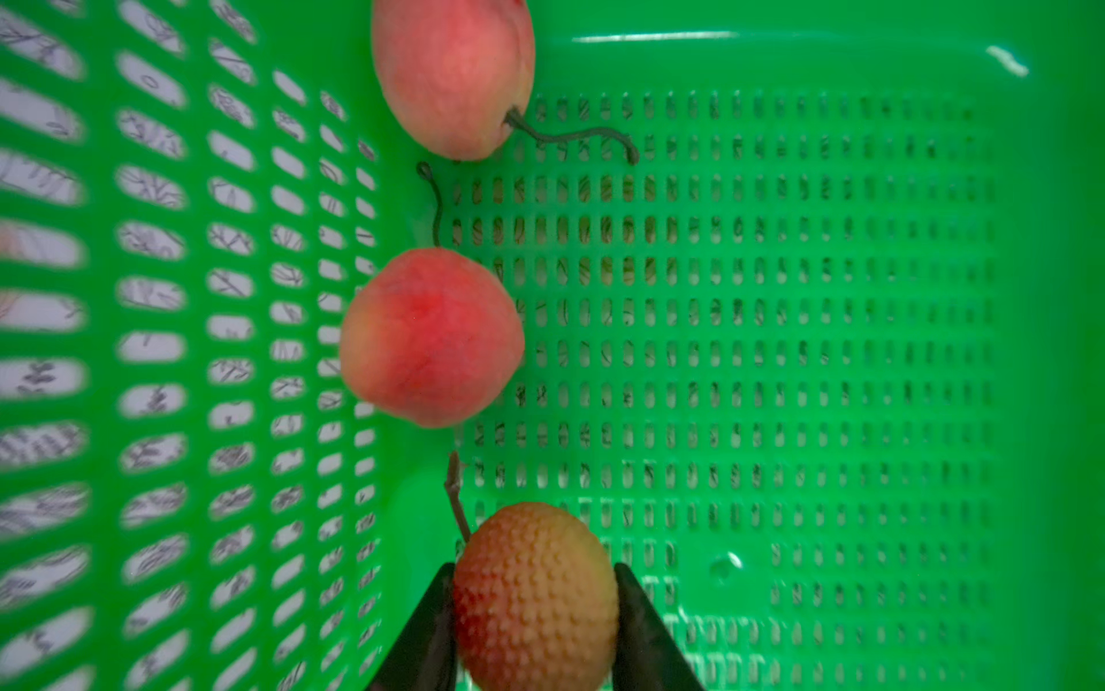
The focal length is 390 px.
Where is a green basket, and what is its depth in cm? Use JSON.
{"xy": [803, 392], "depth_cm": 11.7}
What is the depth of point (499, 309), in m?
0.091
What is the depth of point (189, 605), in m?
0.065
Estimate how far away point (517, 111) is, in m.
0.097
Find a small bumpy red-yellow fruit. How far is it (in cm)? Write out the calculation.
Location: (535, 586)
Endpoints: (453, 596), (617, 596)
Apparent size = 617 − 453 = 164 px
Real size ≈ 3.3 cm
Depth = focal length × real size / apparent size = 390 × 3.3 / 164 = 7.8 cm
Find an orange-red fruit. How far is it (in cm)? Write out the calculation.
Location: (431, 329)
Endpoints: (384, 411), (480, 266)
Apparent size = √((480 − 384)² + (411 − 266)²) = 174 px
Real size ≈ 3.7 cm
Depth = focal length × real size / apparent size = 390 × 3.7 / 174 = 8.3 cm
